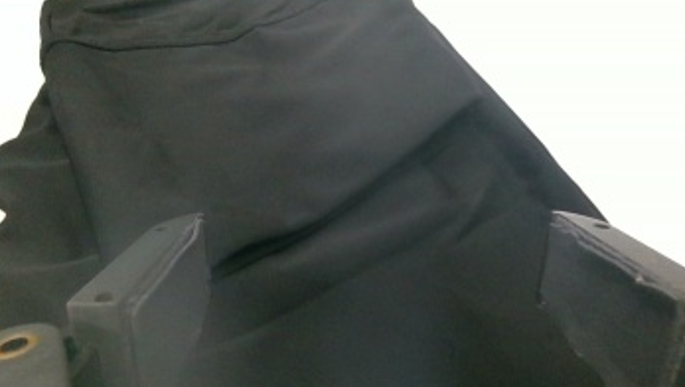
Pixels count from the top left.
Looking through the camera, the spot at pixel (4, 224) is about 0.156 meters away.
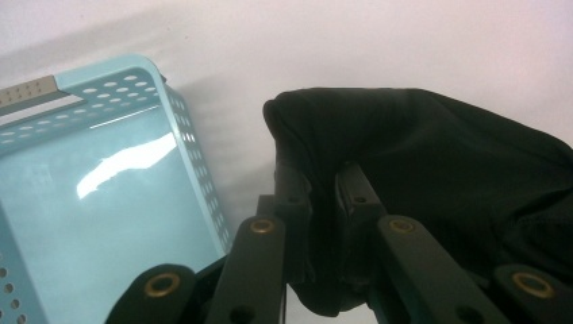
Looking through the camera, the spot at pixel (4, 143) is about 0.242 meters away.
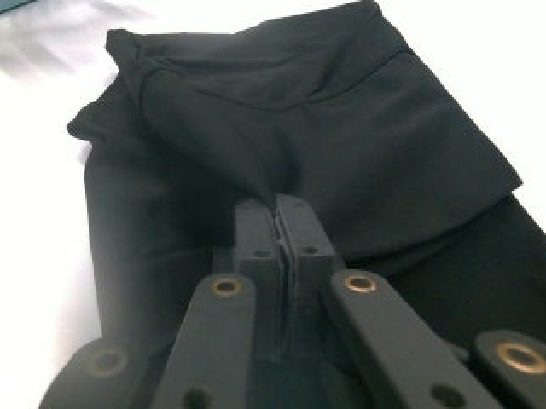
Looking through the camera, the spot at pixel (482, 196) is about 0.184 meters away.
